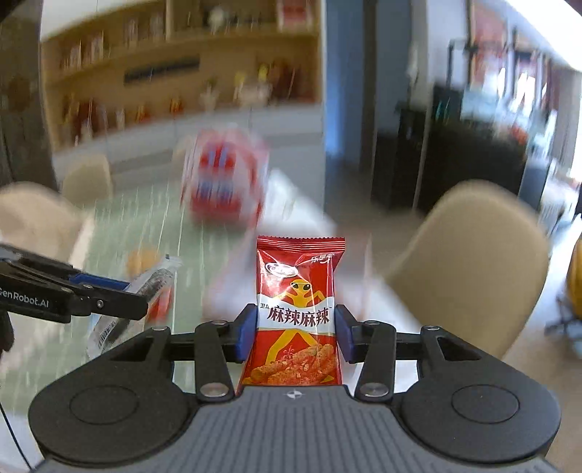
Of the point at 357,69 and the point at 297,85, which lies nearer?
the point at 297,85

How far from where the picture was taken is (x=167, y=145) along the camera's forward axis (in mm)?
1308

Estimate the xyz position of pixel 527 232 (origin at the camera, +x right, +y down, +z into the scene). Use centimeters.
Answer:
(49.0, -2.8, 41.3)

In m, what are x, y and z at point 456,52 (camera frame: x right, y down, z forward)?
(1.450, -1.728, 1.621)

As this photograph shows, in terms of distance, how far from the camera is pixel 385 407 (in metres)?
0.050

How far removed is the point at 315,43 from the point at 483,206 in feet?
4.383

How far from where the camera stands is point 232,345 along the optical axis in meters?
0.089

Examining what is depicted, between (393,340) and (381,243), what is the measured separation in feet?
6.597

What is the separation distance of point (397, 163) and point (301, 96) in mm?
1090

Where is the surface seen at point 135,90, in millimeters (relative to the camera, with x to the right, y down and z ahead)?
(-986, -964, 1269)

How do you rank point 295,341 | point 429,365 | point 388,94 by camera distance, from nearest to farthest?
point 429,365
point 295,341
point 388,94

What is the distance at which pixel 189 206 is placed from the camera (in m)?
0.591

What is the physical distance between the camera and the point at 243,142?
0.517 meters

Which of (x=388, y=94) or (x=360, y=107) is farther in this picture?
(x=360, y=107)

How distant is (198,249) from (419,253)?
0.568 m

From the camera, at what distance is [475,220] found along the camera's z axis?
54.6 cm

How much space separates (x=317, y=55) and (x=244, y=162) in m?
1.217

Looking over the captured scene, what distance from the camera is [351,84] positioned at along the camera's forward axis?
2829mm

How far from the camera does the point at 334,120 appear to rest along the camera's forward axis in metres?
3.270

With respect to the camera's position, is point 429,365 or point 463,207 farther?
point 463,207

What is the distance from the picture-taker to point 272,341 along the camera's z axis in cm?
12.4

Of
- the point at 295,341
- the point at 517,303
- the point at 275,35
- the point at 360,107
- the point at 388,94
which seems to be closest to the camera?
the point at 295,341

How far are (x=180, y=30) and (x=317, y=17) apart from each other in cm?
80.4
